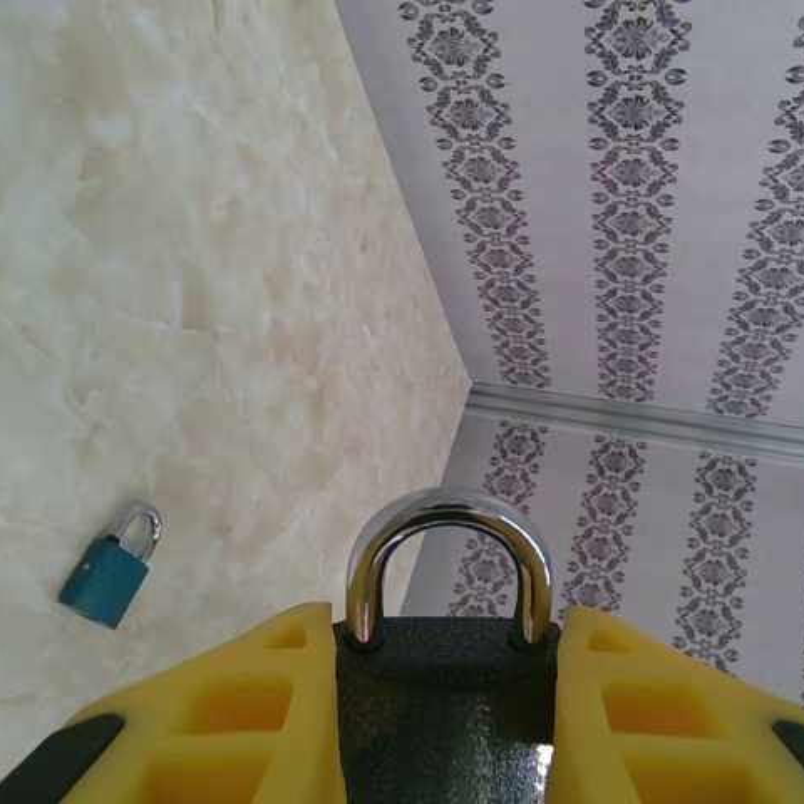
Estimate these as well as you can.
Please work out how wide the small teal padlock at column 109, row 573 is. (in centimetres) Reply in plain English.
The width across the small teal padlock at column 109, row 573 works out to 3.4cm.
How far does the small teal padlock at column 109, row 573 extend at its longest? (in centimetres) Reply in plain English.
End to end, the small teal padlock at column 109, row 573 spans about 6.2cm.
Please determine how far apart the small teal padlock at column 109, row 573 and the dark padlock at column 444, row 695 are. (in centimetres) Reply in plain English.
The Euclidean distance from the small teal padlock at column 109, row 573 to the dark padlock at column 444, row 695 measures 29.4cm.
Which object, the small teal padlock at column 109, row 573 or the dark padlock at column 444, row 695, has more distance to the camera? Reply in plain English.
From the camera's viewpoint, the farther of the small teal padlock at column 109, row 573 and the dark padlock at column 444, row 695 is the small teal padlock.
